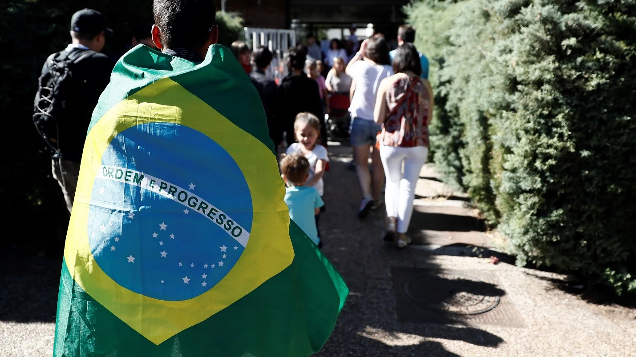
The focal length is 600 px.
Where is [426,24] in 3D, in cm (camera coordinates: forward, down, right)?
(1014, -261, 183)

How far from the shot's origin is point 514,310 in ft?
15.7

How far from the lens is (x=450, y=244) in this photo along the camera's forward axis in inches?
249

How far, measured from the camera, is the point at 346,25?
31.0m

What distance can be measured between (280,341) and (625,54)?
12.4 ft

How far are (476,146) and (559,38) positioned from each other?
1842mm

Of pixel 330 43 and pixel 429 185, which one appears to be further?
pixel 330 43

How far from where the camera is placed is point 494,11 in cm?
562

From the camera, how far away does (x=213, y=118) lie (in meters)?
2.19

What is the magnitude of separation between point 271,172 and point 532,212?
11.3 ft

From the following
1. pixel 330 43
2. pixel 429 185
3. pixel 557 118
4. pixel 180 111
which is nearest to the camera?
pixel 180 111

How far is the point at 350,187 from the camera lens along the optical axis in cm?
886

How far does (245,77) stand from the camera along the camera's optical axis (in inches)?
91.0

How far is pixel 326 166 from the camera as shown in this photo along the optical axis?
5.24 metres

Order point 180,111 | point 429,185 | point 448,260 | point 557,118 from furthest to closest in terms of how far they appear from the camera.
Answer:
point 429,185 > point 448,260 > point 557,118 > point 180,111

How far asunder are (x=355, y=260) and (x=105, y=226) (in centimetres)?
388

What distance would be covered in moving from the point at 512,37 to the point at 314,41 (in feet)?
48.1

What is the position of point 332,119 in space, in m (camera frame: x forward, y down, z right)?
(12.64, -1.24, 0.30)

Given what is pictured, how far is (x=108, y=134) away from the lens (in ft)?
7.20

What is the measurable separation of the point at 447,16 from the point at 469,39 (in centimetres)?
177

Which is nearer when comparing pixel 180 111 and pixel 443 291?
pixel 180 111

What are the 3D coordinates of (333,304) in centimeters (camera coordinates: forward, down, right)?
(253, 53, 7)

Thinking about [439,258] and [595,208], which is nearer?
[595,208]
